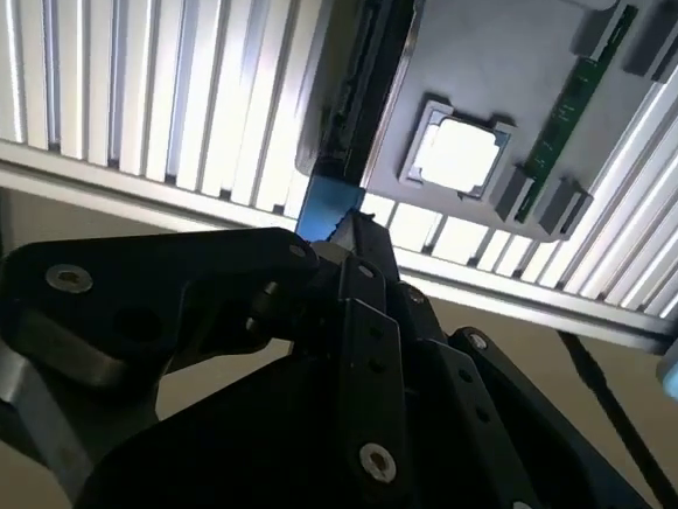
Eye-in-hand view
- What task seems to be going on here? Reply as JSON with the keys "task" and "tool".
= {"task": "handling or assembling parts on a work surface", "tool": "robot gripper"}
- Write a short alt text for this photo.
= A black robot gripper reaches over a ribbed metal surface with a grey plate of parts on it.
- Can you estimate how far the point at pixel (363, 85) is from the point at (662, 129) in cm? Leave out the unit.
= 26.8
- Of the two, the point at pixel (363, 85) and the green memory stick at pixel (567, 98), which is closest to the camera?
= point at pixel (363, 85)
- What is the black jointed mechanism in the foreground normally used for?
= It is a gripper, used for grasping and moving objects.
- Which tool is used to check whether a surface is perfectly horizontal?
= A spirit level
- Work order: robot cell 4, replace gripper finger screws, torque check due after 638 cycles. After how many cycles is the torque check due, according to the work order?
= 638 cycles
